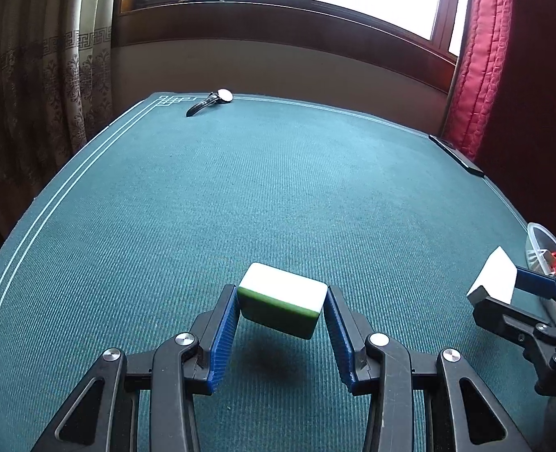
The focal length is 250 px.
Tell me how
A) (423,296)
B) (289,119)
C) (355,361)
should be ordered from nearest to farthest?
(355,361) → (423,296) → (289,119)

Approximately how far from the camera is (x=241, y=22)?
19.52 inches

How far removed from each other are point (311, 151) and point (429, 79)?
0.624m

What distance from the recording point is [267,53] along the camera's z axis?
55.5 cm

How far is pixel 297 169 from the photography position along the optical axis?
269 mm

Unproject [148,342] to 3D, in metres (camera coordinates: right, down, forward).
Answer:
(-0.072, 0.065, 0.116)

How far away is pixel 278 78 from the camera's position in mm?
602

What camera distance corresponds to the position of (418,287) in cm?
17.3

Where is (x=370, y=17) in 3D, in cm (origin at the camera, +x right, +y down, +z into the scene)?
(29.2, -66.1, 55.5)

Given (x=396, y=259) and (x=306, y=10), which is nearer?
(x=396, y=259)

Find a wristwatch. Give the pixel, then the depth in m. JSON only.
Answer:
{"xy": [214, 100], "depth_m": 0.384}

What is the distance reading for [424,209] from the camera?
10.11 inches

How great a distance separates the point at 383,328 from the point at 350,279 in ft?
0.140

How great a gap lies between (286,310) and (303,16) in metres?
0.703

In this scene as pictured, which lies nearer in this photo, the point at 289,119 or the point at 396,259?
the point at 396,259

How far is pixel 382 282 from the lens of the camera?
6.79 inches

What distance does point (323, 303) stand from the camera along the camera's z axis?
0.381 ft

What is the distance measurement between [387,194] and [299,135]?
0.152 m
